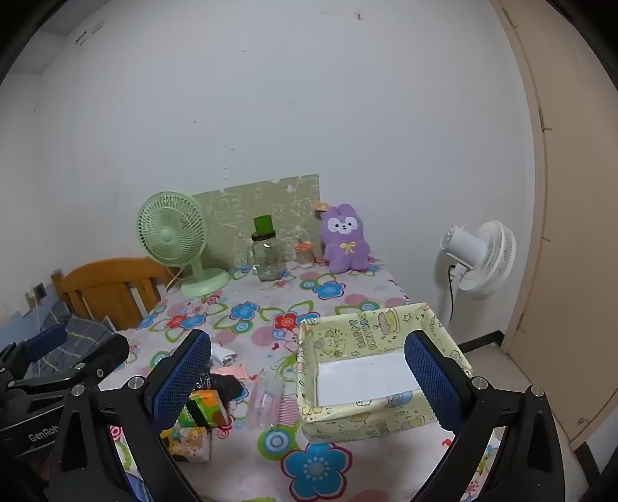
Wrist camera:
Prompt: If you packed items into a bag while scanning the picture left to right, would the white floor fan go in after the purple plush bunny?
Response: Yes.

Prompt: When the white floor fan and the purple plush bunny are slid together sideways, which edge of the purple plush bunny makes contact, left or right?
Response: Right.

